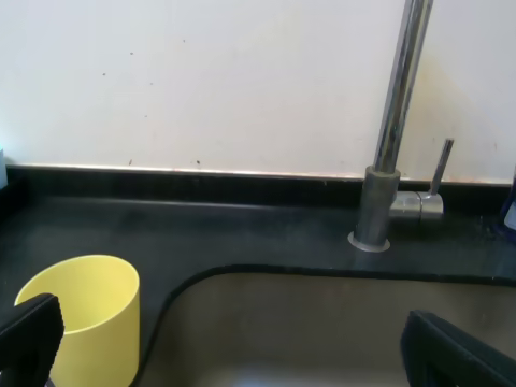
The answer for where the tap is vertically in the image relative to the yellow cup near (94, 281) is up.
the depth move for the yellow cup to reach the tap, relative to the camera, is farther
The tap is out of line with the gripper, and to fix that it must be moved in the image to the left.
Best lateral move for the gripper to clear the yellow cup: right.
